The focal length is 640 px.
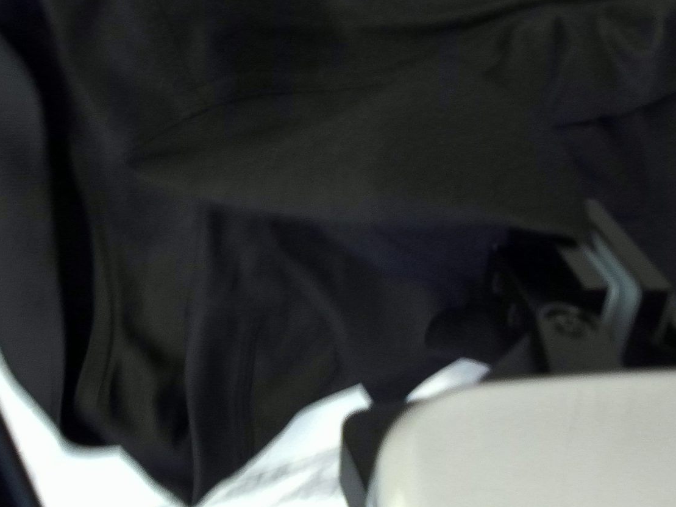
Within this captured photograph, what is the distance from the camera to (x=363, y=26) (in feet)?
0.830

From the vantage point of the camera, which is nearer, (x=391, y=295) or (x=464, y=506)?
(x=464, y=506)

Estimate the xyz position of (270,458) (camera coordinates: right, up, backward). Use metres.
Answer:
(-0.034, -0.102, -0.320)

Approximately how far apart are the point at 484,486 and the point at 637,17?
27.0 centimetres

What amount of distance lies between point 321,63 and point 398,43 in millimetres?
34

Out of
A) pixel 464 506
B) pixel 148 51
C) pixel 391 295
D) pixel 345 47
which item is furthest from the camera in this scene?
pixel 391 295

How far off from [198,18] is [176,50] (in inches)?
0.56

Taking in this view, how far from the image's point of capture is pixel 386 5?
0.253 m

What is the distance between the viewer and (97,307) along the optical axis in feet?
0.843

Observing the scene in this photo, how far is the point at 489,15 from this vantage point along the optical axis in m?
0.266

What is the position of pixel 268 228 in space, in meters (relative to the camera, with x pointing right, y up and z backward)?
(-0.028, 0.010, -0.254)

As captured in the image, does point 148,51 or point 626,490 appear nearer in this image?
point 626,490

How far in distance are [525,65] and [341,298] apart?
0.123m

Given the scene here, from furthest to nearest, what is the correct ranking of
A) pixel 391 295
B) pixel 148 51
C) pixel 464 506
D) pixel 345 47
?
pixel 391 295
pixel 345 47
pixel 148 51
pixel 464 506

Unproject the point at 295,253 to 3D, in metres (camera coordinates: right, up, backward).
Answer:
(-0.017, 0.000, -0.260)

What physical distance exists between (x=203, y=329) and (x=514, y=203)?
145 millimetres

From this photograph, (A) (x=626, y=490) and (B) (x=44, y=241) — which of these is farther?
(B) (x=44, y=241)

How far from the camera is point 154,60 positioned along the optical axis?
0.223 metres

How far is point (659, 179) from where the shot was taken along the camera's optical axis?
1.039 feet

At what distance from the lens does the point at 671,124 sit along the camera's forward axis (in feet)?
1.012

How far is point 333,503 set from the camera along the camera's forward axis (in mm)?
341

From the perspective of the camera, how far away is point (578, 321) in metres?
0.118

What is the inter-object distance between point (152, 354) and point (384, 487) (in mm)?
198
